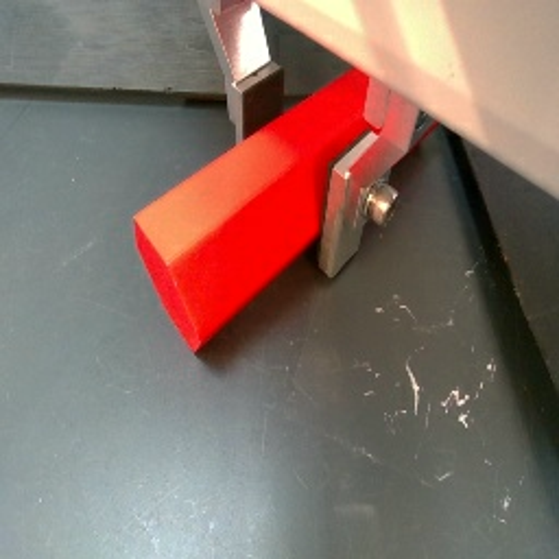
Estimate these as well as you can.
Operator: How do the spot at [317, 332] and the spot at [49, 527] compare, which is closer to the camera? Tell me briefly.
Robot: the spot at [49, 527]
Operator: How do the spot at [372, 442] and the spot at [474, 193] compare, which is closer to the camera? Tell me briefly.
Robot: the spot at [372, 442]
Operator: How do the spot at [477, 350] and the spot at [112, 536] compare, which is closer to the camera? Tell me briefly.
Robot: the spot at [112, 536]
